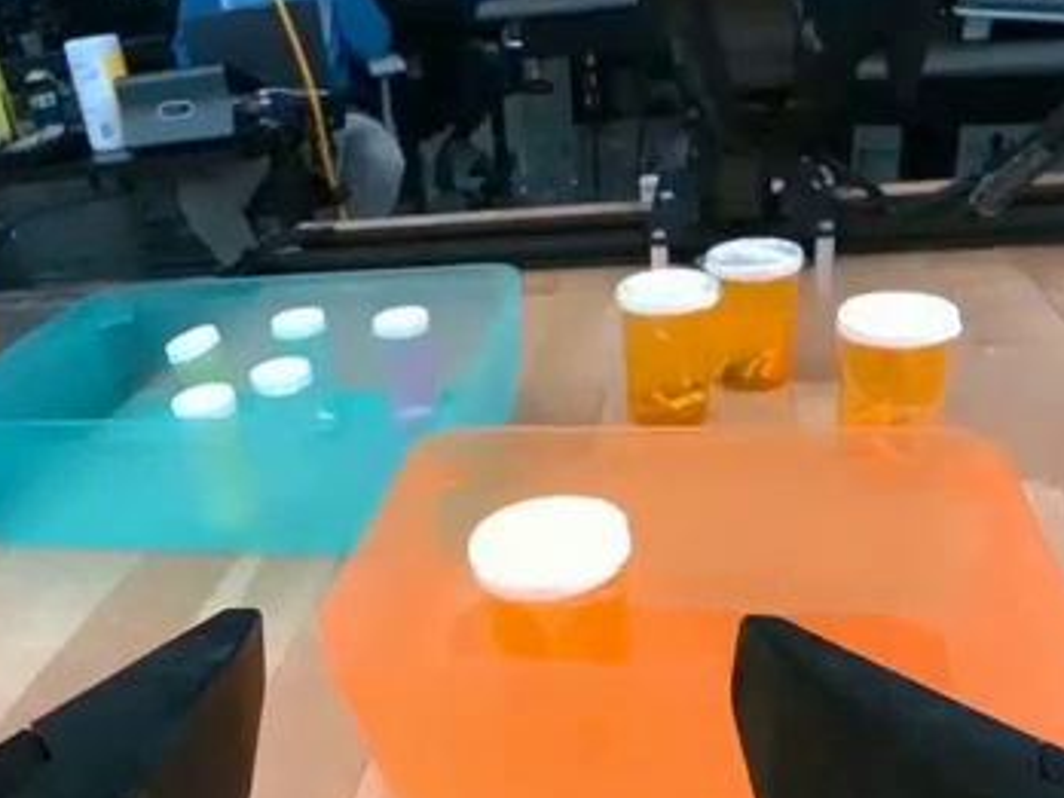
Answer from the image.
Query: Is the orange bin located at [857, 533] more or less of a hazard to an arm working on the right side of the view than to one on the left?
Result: More
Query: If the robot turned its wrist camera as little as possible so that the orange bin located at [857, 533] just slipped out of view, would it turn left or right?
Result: Left
